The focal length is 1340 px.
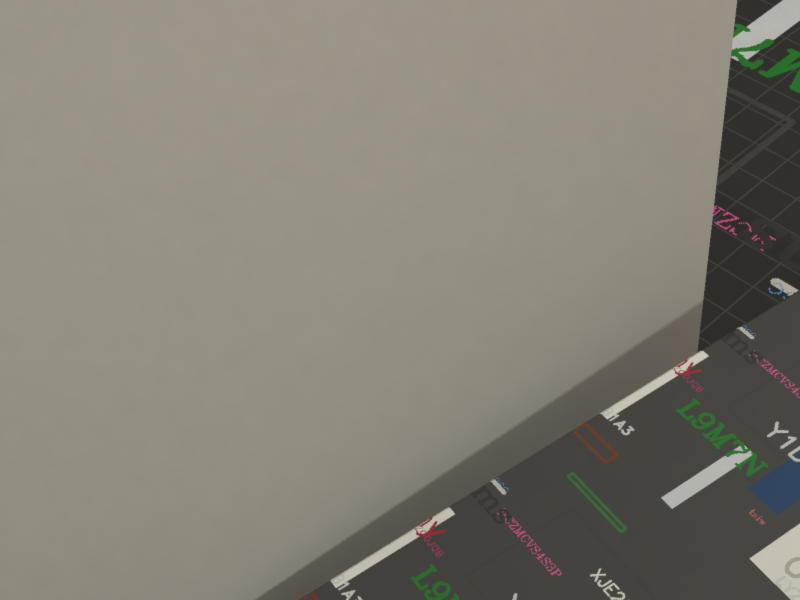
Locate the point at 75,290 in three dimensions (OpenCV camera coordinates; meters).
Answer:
(-0.052, -0.002, 0.215)

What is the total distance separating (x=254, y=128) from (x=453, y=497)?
0.466ft

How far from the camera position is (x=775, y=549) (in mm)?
288

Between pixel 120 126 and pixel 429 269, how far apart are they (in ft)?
0.289

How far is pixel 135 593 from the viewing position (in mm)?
271

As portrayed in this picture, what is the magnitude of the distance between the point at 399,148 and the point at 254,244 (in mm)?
33

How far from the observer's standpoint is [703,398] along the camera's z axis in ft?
1.040

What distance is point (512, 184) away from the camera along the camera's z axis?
0.275 metres

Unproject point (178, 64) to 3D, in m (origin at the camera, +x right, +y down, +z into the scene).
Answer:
(-0.034, -0.036, 0.203)

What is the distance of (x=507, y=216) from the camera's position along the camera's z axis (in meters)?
0.281

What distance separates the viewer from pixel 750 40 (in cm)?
51.4

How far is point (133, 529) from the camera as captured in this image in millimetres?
259

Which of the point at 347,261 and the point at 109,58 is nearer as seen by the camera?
the point at 109,58

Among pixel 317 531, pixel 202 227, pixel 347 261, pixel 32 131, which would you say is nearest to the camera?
pixel 32 131

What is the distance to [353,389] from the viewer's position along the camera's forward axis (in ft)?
0.918

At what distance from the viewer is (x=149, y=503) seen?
10.13 inches

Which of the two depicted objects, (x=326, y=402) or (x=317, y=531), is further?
(x=317, y=531)

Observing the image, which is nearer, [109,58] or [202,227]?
[109,58]

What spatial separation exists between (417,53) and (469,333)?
8.0cm

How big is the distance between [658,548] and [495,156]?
0.094 m

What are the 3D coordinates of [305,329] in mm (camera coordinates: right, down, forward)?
(-18, 6, 258)

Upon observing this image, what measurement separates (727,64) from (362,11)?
11.5 centimetres

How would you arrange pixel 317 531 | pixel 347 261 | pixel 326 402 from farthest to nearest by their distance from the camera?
1. pixel 317 531
2. pixel 326 402
3. pixel 347 261
